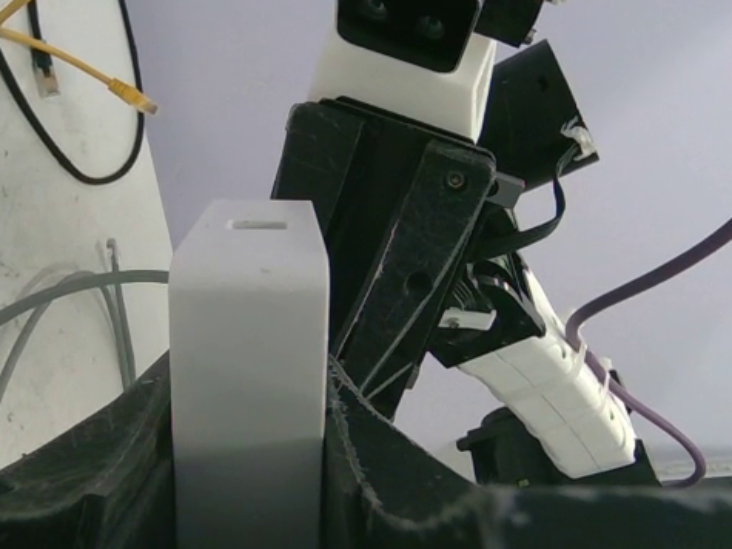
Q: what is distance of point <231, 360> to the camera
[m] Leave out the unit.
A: 0.090
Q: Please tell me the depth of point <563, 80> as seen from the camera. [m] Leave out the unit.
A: 0.275
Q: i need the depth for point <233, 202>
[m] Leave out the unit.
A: 0.136
